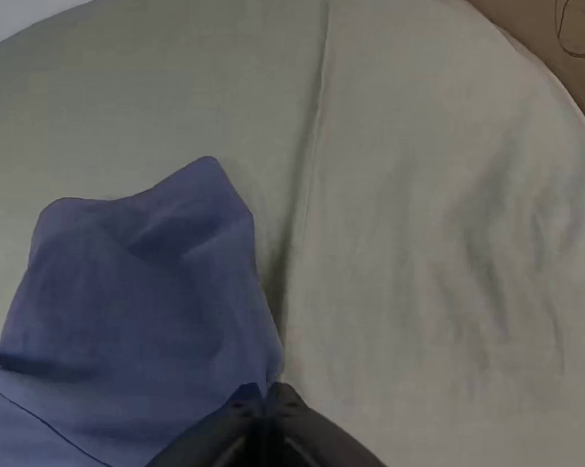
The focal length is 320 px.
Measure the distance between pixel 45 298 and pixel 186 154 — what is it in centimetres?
13.2

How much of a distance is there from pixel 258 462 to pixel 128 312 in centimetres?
10.8

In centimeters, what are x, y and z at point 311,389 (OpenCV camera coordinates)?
(1.0, 7.1, 13.4)

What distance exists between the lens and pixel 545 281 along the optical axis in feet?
0.54

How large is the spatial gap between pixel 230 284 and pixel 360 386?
81 millimetres

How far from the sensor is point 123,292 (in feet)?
0.50

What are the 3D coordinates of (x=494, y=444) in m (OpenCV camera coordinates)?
(0.105, 0.103, 0.117)

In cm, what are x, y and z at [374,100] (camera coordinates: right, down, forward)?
(6.8, -10.9, 24.4)

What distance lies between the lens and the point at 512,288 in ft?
0.53

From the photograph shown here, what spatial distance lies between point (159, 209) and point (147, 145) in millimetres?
71

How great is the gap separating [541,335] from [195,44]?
399 millimetres

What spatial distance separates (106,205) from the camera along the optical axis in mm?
183

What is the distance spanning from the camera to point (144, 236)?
17.0 cm

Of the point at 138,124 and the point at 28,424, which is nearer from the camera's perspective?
the point at 28,424

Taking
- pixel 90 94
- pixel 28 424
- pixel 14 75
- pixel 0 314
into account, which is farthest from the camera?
pixel 14 75

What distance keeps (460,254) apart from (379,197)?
60 millimetres

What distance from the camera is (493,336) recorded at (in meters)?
0.15

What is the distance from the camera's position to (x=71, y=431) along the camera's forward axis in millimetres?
112

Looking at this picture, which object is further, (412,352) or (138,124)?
(138,124)

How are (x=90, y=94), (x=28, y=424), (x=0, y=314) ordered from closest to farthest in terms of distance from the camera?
(x=28, y=424) < (x=0, y=314) < (x=90, y=94)

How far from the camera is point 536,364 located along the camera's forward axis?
0.452 feet

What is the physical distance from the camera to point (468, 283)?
0.534 ft

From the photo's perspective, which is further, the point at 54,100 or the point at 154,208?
the point at 54,100
